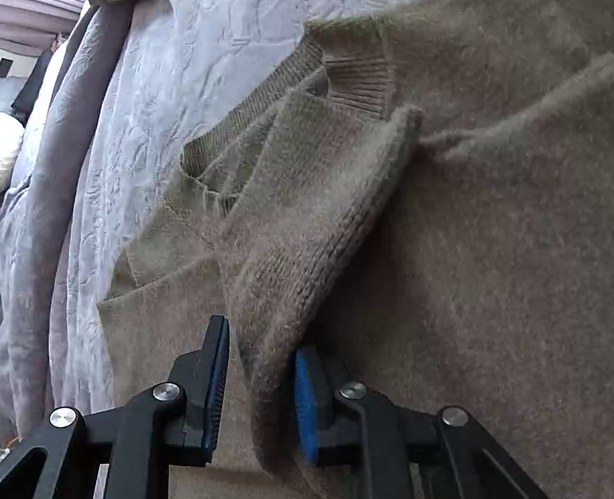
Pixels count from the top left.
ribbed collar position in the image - x=353, y=82
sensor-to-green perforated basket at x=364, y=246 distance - No green perforated basket in this image.
